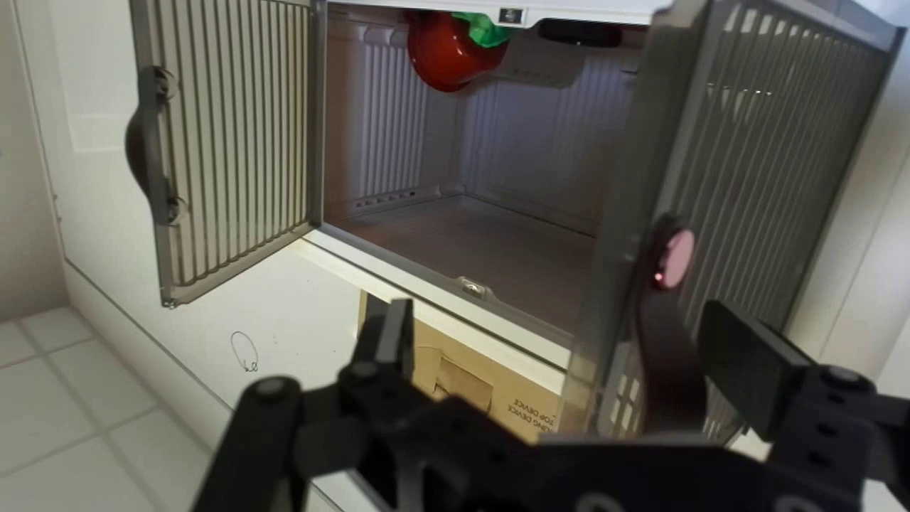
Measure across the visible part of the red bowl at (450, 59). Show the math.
Real span ≈ 8.9 cm
Edges: (409, 33), (484, 72)
Span in pixels = √((484 - 409)² + (72 - 33)²) = 85 px
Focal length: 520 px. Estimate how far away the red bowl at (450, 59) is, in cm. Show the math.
Distance = focal length · real span / span in pixels = 520 · 8.9 / 85 = 54.4 cm
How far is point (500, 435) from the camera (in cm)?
8.9
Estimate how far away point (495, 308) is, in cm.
38.7
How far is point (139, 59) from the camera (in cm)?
29.2
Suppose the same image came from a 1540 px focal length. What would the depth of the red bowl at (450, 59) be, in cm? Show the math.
Distance = focal length · real span / span in pixels = 1540 · 8.9 / 85 = 161.2 cm
